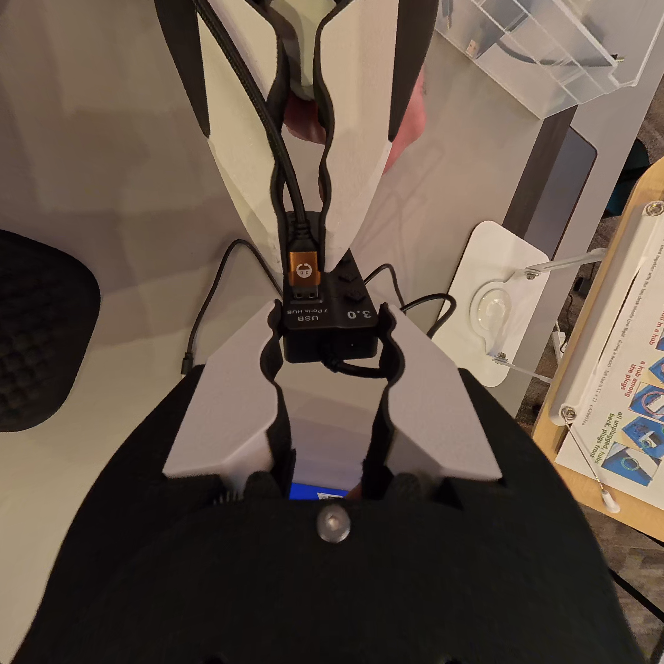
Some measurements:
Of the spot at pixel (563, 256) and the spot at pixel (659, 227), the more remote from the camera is the spot at pixel (563, 256).
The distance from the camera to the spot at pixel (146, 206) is 283 millimeters.
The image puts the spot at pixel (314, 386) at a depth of 370 millimeters.
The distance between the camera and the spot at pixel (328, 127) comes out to 107 millimeters.
